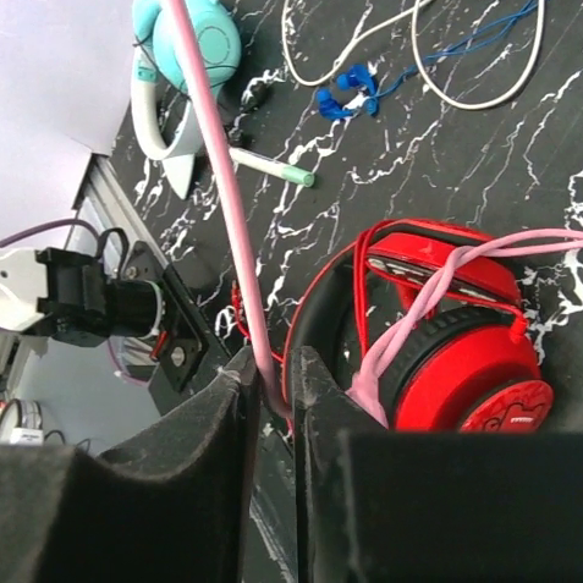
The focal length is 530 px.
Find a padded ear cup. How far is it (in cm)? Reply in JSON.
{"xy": [450, 323], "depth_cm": 26.0}
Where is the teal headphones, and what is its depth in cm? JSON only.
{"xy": [215, 29], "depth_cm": 48.6}
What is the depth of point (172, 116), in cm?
61.9
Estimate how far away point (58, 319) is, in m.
0.480
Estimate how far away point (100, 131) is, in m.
0.748
